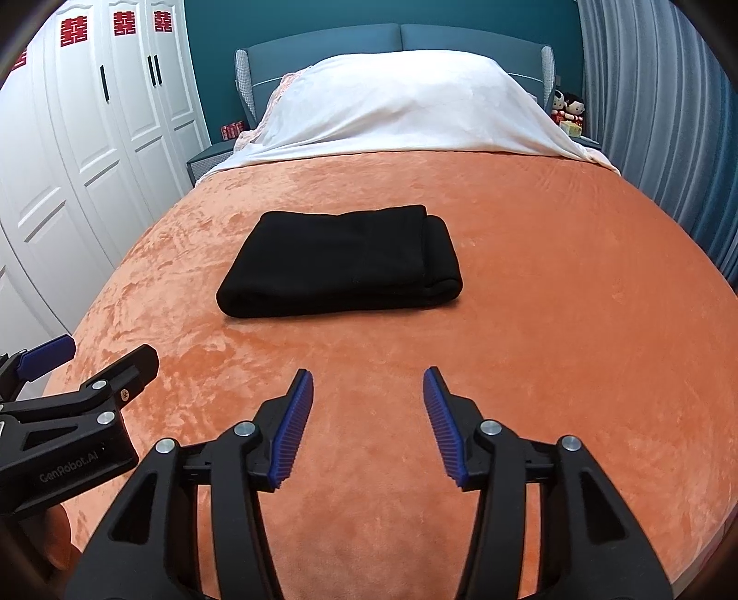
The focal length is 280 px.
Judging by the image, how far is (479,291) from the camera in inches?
13.93

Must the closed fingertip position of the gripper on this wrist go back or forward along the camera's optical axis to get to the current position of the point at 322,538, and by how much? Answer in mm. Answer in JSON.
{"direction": "forward", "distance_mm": 38}

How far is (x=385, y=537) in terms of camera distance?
167 millimetres

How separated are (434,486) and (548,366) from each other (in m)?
0.178

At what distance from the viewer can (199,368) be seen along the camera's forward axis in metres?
0.299

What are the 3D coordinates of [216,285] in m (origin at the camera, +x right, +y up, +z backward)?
(-0.244, 0.025, -0.412)

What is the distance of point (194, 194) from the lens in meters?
0.773

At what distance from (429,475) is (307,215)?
1.300ft

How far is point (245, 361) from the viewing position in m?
0.305

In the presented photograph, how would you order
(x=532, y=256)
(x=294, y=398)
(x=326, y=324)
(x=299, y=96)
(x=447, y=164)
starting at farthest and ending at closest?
(x=299, y=96) > (x=447, y=164) > (x=532, y=256) > (x=326, y=324) > (x=294, y=398)

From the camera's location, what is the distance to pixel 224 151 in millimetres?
1407

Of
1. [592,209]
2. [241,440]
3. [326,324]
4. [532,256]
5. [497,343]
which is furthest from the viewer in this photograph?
[592,209]

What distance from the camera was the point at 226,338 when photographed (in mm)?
331

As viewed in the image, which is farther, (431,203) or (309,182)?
(309,182)

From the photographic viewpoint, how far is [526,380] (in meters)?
0.256

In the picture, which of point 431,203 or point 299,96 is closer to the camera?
point 431,203

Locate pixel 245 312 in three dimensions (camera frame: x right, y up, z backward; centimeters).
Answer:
(-16.0, -1.5, -34.6)

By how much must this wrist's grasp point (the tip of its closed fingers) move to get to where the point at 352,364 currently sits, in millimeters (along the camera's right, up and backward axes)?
(-18, -30, -163)

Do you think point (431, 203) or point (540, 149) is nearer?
point (431, 203)

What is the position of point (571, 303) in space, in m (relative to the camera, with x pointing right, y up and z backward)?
(0.280, -0.003, -0.322)

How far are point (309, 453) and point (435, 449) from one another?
11.2cm

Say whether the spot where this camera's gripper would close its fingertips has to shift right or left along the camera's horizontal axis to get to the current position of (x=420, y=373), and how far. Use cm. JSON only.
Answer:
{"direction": "right", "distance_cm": 5.2}

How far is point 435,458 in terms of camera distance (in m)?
0.215

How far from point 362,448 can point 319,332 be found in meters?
0.147

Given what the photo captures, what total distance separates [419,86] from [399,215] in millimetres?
722

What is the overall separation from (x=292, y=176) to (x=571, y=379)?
0.805 m

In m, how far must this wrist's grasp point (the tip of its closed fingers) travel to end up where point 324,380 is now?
0.165
